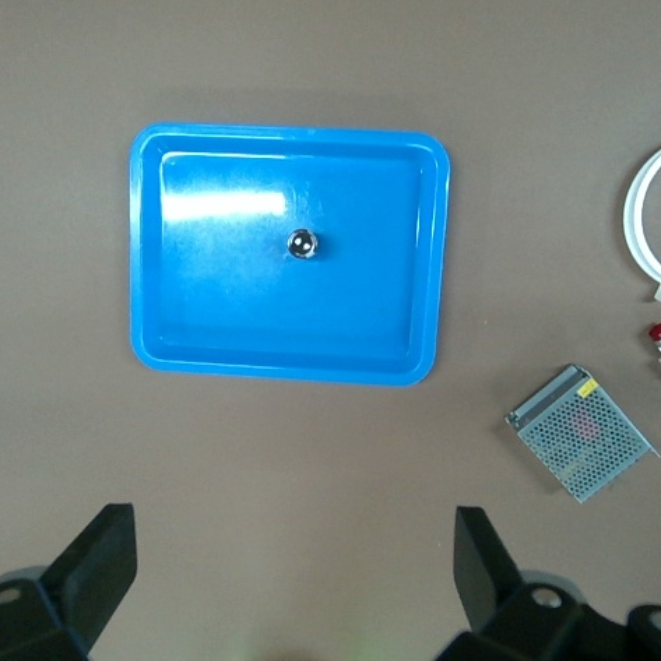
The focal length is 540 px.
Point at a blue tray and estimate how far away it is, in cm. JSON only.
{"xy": [227, 303], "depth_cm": 61.3}
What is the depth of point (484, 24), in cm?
55.6
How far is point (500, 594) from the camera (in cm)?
11.3
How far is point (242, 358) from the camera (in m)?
0.605
